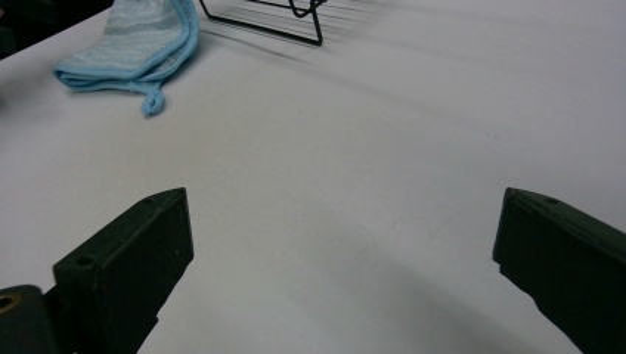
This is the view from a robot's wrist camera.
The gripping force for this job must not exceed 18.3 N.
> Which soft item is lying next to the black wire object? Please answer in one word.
Cloth
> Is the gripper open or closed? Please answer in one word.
Open
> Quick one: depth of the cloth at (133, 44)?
The cloth at (133, 44) sits about 35.0 cm away.
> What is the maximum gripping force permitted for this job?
18.3 N
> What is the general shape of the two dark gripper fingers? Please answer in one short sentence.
The gripper fingers are blocky with flat, angular faces.
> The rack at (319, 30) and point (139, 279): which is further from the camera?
Farther: the rack at (319, 30)
